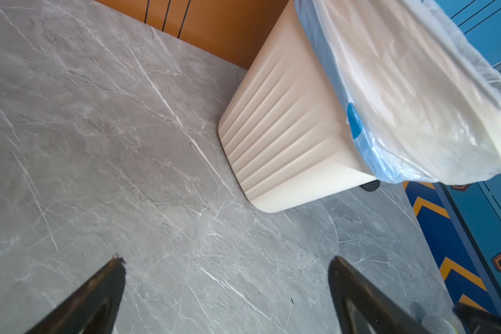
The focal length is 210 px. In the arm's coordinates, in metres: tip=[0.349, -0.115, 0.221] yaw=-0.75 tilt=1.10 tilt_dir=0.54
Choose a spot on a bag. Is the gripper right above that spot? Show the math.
Bag: at (442, 122)
Going straight down, the gripper lands at: (142, 285)
Error right in the picture ≈ 0.129 m
Error up in the picture ≈ 0.080 m
Picture right, in the arm's axes = (cos(yaw), sin(yaw)) = (cos(-0.75), sin(-0.75)) = (0.732, -0.682)
Picture up, in the arm's axes = (-sin(yaw), cos(yaw)) = (0.682, 0.732)
Move = error right · picture right + error up · picture up = 0.129 · (0.732, -0.682) + 0.080 · (0.682, 0.732) = (0.149, -0.029) m
New position = tip + move = (0.349, -0.115) + (0.149, -0.029) = (0.498, -0.144) m
Distance to move = √(0.149² + (-0.029)²) = 0.152 m
Lined up (within 0.02 m)? 0.152 ≥ 0.02, so no
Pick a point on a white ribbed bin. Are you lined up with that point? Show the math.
White ribbed bin: at (284, 131)
Going straight down, the gripper lands at: (142, 285)
Error right in the picture ≈ 0.113 m
Error up in the picture ≈ 0.147 m
Picture right, in the arm's axes = (cos(yaw), sin(yaw)) = (cos(-0.75), sin(-0.75)) = (0.732, -0.682)
Picture up, in the arm's axes = (-sin(yaw), cos(yaw)) = (0.682, 0.732)
Move = error right · picture right + error up · picture up = 0.113 · (0.732, -0.682) + 0.147 · (0.682, 0.732) = (0.183, 0.031) m
New position = tip + move = (0.349, -0.115) + (0.183, 0.031) = (0.532, -0.084) m
Distance to move = √(0.183² + 0.031²) = 0.186 m
Lined up (within 0.02 m)? 0.186 ≥ 0.02, so no
